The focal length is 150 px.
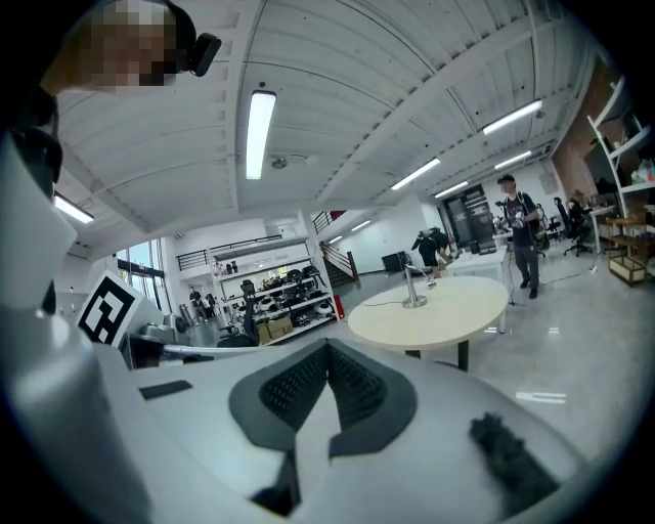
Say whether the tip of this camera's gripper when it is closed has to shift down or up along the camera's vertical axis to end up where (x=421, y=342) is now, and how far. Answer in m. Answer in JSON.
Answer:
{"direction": "down", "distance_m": 0.247}

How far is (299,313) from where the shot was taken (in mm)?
2981

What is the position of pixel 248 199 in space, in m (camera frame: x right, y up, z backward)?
(-1.734, 1.362, -2.884)

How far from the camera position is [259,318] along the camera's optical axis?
239.4 cm

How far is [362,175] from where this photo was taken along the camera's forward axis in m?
3.251

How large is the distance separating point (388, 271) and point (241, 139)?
5.805 meters

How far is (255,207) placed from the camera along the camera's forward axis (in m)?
3.127

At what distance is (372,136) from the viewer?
1955 millimetres

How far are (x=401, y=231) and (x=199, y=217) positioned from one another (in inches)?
233.03

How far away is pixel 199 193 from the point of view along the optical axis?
2.065 meters

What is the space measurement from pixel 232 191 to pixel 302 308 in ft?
8.363

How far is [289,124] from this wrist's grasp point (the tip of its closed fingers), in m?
2.311

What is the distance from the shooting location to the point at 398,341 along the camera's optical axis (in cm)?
56.2

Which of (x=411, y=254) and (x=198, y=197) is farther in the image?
(x=411, y=254)

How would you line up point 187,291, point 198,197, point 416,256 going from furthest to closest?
point 187,291
point 416,256
point 198,197

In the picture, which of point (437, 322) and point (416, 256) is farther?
point (416, 256)

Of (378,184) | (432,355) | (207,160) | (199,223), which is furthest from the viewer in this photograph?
(378,184)

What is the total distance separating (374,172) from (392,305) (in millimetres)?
3292

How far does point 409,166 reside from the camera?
3.164 m

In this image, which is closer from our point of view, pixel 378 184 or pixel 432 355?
pixel 432 355

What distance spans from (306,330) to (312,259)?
152.8cm

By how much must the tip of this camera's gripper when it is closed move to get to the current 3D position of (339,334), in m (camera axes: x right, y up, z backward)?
(0.156, -1.150, -2.379)

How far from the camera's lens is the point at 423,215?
15.012 ft

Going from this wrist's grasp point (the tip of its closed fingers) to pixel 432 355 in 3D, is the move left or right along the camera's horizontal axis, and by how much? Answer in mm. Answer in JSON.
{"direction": "right", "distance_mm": 1025}

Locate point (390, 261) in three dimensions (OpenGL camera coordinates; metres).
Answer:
(2.271, 0.079, -5.619)

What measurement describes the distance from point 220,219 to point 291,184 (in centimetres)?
165.9

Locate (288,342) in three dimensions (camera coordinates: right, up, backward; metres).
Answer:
(-0.771, -1.433, -2.572)
